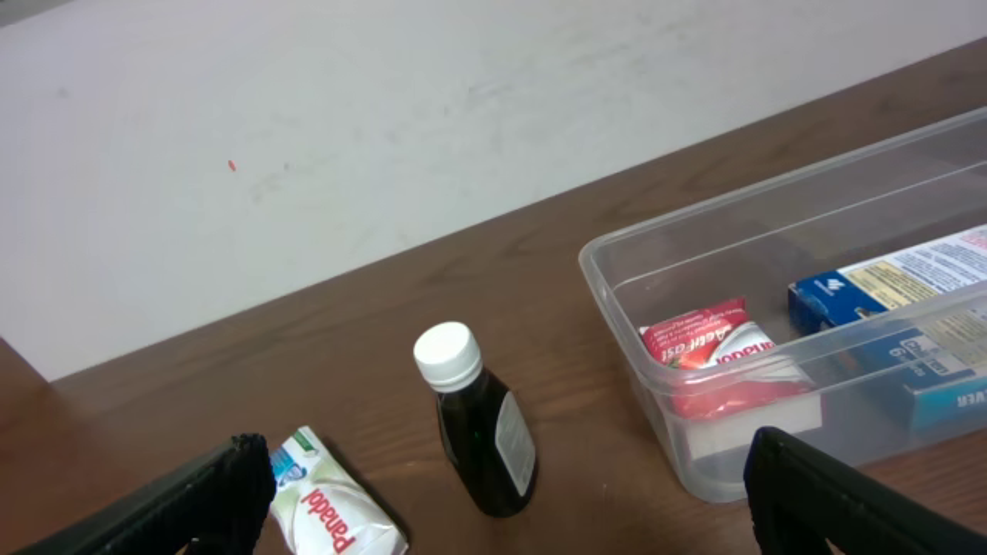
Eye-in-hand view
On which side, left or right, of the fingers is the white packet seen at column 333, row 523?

left

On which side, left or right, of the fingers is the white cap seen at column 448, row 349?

left

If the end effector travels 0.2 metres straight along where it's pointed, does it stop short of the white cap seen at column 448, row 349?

no

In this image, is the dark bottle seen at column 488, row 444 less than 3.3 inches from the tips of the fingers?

no

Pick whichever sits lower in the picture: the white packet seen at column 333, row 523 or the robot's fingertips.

the white packet seen at column 333, row 523

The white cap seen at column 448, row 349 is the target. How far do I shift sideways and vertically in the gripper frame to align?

2.3 centimetres left, 6.2 centimetres down

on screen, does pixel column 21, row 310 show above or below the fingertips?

above

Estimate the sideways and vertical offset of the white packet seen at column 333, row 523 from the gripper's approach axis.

8.9 centimetres left, 16.8 centimetres down

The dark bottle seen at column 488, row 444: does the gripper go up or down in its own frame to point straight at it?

down

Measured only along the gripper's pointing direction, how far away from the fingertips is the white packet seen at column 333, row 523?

11.5 centimetres

